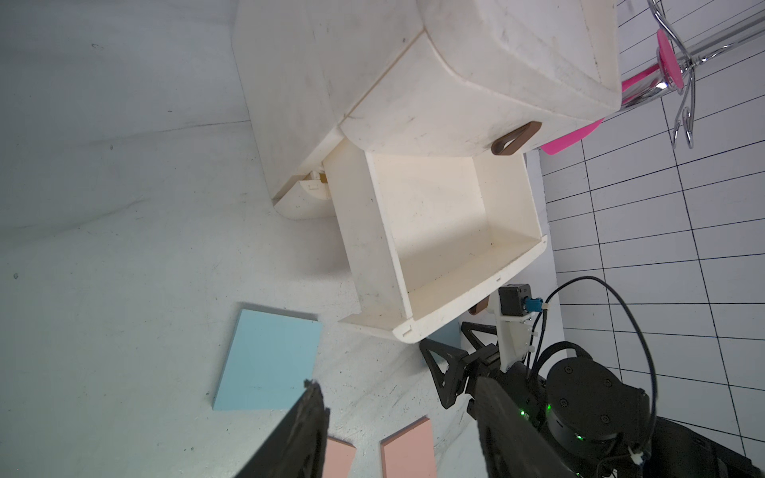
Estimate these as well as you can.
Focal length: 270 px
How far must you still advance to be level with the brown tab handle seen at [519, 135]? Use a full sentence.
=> The remaining forward travel before the fingers are even with the brown tab handle seen at [519, 135] is 163 millimeters.
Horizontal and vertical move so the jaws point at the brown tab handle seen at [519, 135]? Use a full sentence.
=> The planar move that aligns the end effector with the brown tab handle seen at [519, 135] is 99 millimeters right and 61 millimeters up.
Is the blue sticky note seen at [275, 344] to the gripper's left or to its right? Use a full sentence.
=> Horizontally, the blue sticky note seen at [275, 344] is offset from the gripper to the left.
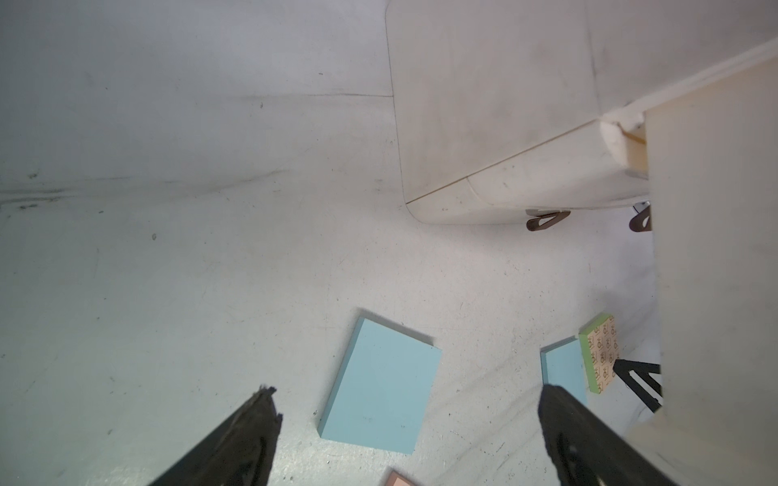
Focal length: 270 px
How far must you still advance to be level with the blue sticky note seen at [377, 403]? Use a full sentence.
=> The remaining forward travel before the fingers are even with the blue sticky note seen at [377, 403] is 67 millimeters.
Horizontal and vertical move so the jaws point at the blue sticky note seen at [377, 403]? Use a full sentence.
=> The planar move that aligns the end effector with the blue sticky note seen at [377, 403] is 18 millimeters left and 102 millimeters down.
